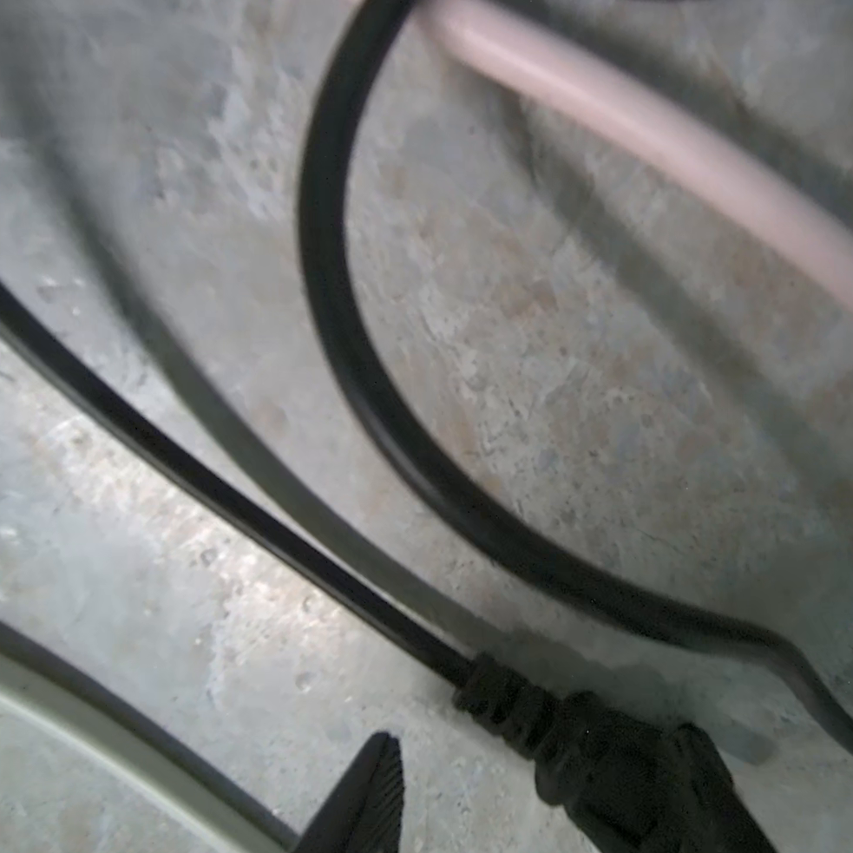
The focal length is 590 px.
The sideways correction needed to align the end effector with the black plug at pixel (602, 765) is 0.014 meters to the right.
